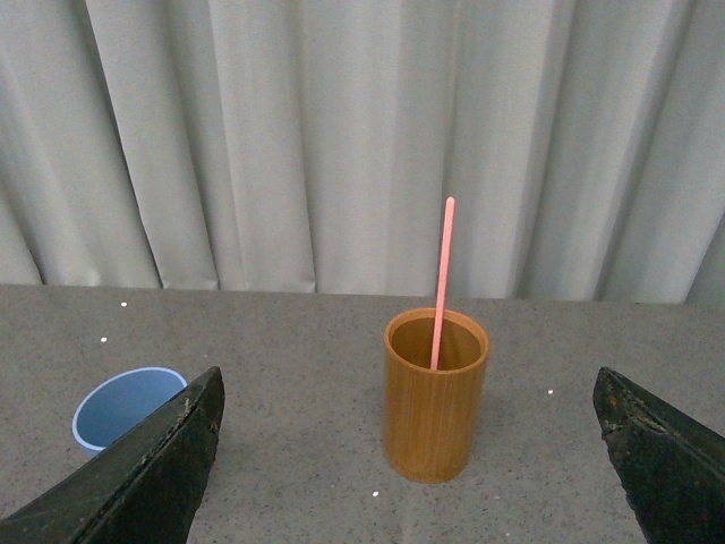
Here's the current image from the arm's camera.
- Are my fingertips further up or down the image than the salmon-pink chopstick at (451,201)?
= down
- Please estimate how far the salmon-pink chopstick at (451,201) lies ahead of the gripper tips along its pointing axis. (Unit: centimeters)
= 28
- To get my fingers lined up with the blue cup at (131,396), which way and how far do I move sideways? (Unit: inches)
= 8 to the left
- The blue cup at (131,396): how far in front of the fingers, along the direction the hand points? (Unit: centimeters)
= 19
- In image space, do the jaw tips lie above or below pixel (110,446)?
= above
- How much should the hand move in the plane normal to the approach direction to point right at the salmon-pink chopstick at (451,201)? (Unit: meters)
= 0.06 to the right and 0.06 down
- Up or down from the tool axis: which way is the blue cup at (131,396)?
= down
